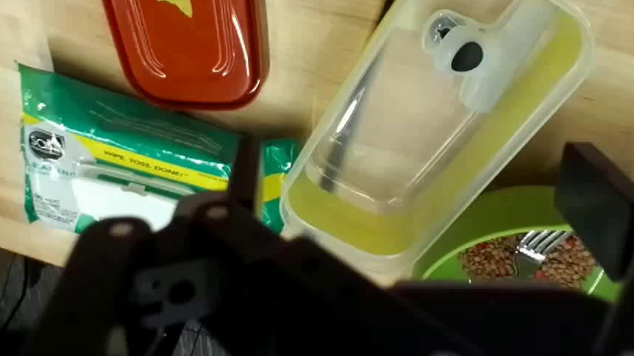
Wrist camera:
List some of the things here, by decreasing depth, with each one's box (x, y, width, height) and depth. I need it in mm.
- metal fork: [513, 230, 58, 49]; 440 mm
- green wipes package: [19, 65, 220, 167]; 434 mm

